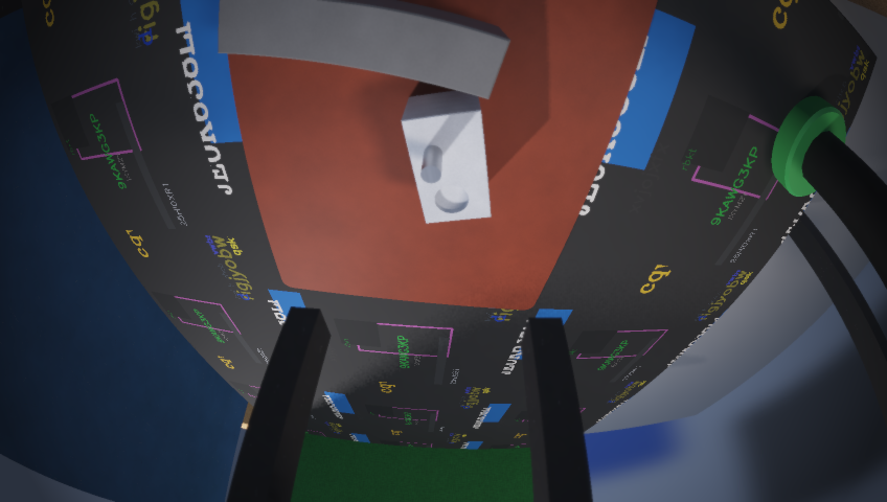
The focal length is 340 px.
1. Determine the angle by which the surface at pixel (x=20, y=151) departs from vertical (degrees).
0 deg.
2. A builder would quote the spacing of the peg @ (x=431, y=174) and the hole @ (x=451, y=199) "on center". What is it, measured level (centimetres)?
3 centimeters.
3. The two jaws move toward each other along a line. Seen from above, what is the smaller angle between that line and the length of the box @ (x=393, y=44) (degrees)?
15 deg.
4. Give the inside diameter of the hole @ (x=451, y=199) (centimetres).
2 centimeters.
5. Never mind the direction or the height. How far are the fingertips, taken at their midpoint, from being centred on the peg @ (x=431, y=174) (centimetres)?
2 centimeters.
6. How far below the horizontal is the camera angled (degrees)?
45 deg.
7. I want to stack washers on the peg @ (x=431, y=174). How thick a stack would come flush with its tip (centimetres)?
2 centimeters.
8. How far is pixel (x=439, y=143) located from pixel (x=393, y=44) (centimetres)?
6 centimeters.
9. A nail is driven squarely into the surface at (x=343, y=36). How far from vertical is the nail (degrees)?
0 deg.
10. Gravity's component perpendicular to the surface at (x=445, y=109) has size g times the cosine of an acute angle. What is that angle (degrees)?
89 deg.
